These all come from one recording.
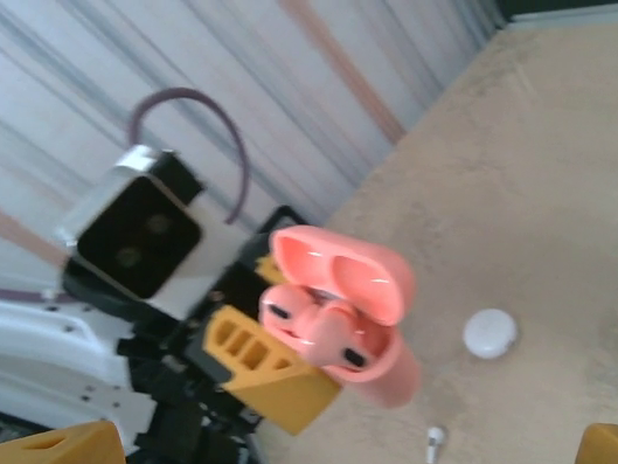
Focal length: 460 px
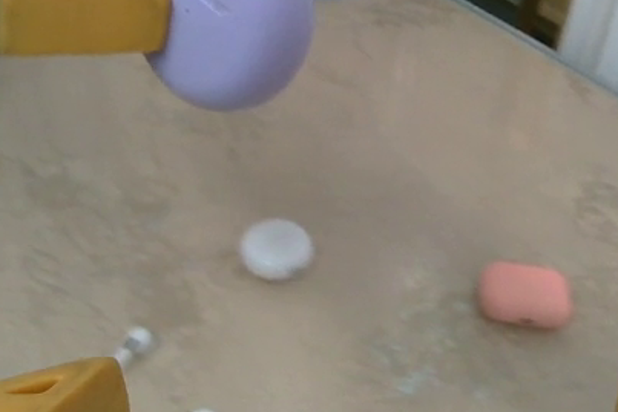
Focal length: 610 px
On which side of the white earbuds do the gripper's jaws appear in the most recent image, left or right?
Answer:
Right
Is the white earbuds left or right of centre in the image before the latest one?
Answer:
Right
